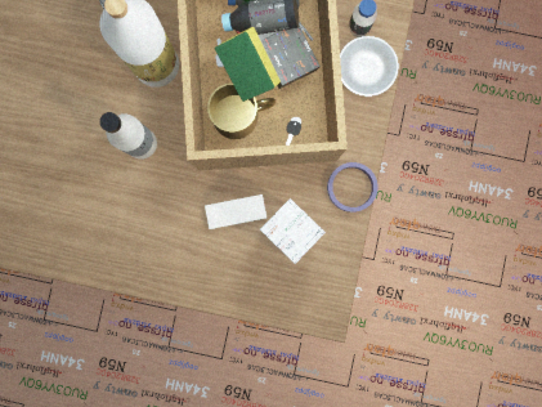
The Euclidean distance from the box at (x=292, y=231) to the bottle at (x=264, y=16) measures 36 cm.
The bottle at (x=264, y=16) is at a depth of 102 cm.
The depth of the box at (x=292, y=231) is 97 cm.
The distance between the lens and pixel (x=237, y=68) is 102 cm.
